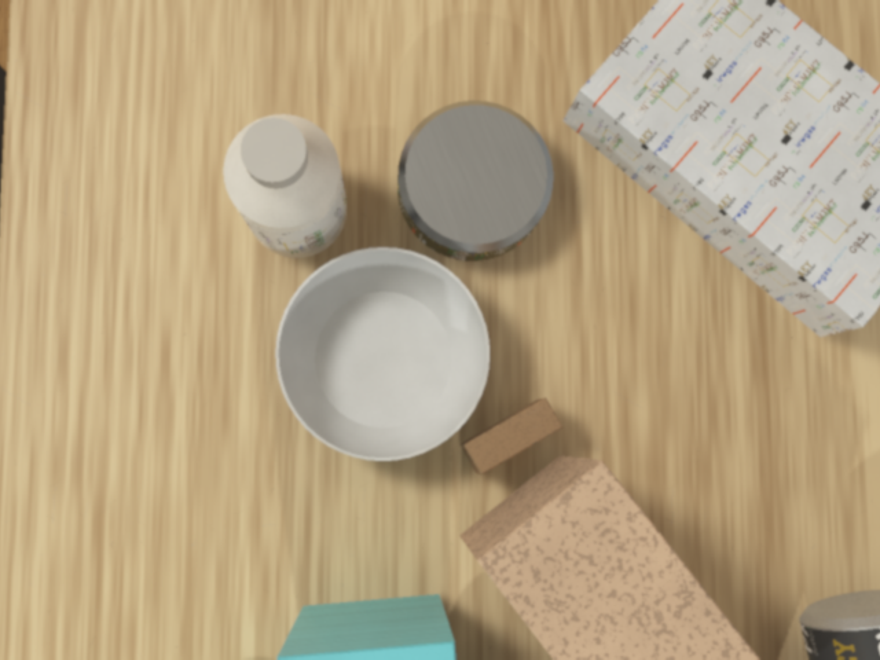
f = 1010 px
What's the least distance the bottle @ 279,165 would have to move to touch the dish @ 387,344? 15 mm
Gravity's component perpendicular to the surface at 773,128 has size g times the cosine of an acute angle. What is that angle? 0 deg
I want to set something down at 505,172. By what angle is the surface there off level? 0 deg
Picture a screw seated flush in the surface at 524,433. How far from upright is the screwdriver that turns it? 0 deg
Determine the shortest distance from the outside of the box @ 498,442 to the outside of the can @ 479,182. 84 mm
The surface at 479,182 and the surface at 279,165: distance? 131 mm
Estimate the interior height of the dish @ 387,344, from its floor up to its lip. 42 mm
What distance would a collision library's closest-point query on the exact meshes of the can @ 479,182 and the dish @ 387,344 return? 13 mm
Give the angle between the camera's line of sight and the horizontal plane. 83 deg
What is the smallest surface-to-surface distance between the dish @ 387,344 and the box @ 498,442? 9 mm
